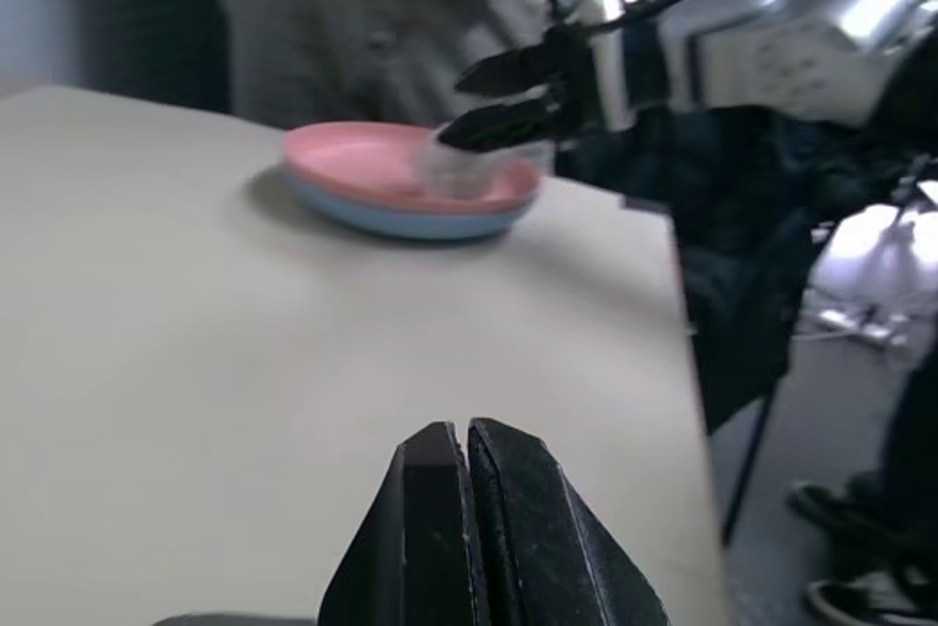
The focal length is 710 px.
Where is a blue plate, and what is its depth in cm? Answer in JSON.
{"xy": [474, 225], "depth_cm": 46.5}
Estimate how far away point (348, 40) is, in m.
0.838
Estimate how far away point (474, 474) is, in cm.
8.2
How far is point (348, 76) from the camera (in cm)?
85.4
